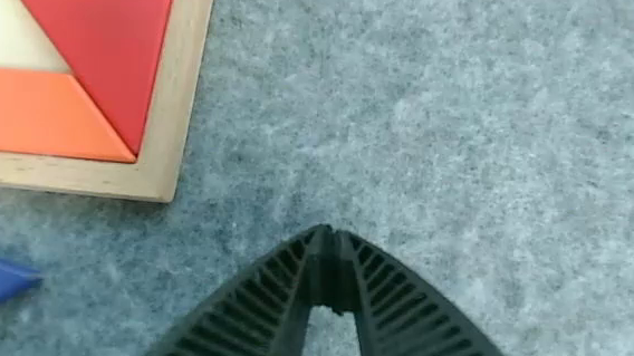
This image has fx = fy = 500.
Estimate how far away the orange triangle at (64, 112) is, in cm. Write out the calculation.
True size ≈ 2.4 cm
Opposite edges: (61, 155), (68, 75)
Size in pixels = sqrt((68 - 61)^2 + (155 - 75)^2) = 80 px
Distance = focal length * true size / size in pixels = 500 * 2.4 / 80 = 15.0 cm
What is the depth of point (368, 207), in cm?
15.1
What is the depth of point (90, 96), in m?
0.15
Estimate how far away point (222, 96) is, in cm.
16.0
